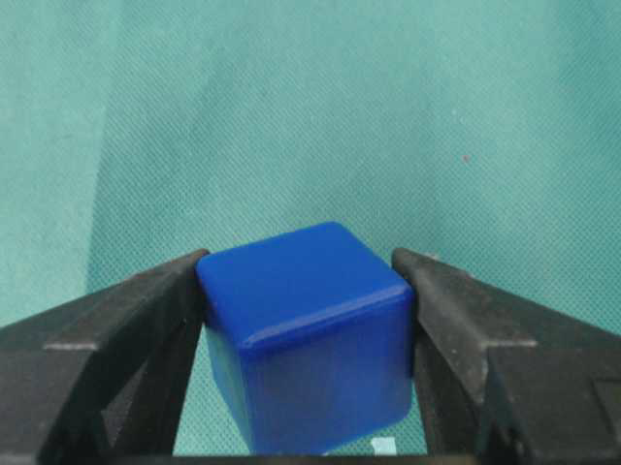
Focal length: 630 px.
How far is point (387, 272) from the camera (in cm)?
12.8
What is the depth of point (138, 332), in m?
0.108
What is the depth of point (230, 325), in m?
0.117
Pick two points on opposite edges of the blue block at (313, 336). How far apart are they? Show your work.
Actual size: about 4.7 cm
Edge pixels: (286, 234), (342, 443)
Apparent size = sqrt((342 - 286)^2 + (443 - 234)^2) = 216 px
